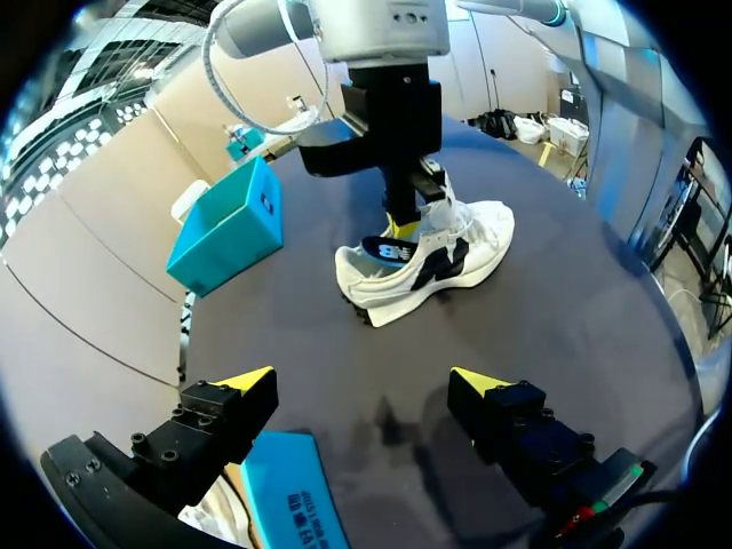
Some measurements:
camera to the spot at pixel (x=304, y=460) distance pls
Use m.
Depth: 0.235 m.
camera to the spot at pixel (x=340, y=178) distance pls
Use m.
Depth: 0.630 m.
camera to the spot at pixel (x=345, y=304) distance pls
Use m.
Depth: 0.391 m.
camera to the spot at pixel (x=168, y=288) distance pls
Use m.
Depth: 1.706 m.
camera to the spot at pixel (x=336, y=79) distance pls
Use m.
Depth: 1.607 m.
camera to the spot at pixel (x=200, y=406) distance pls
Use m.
Depth: 0.060 m.
